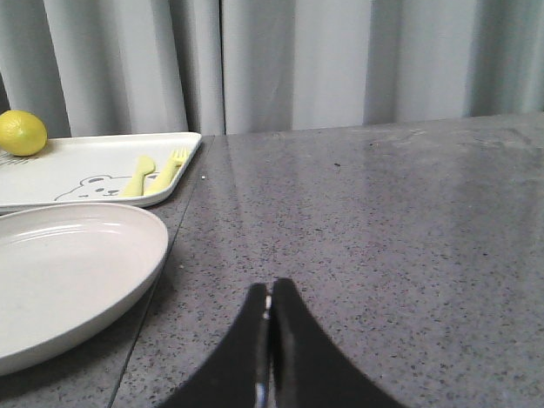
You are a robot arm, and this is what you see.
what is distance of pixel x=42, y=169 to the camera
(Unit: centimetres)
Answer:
Around 56.8 centimetres.
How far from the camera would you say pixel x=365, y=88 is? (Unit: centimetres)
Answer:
Around 69.5 centimetres.
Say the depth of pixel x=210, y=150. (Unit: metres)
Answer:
Around 0.628 metres.
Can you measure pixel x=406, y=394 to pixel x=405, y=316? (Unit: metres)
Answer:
Around 0.059 metres.
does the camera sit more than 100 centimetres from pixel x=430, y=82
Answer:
No.
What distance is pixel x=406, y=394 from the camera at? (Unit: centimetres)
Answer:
Around 21.0 centimetres.
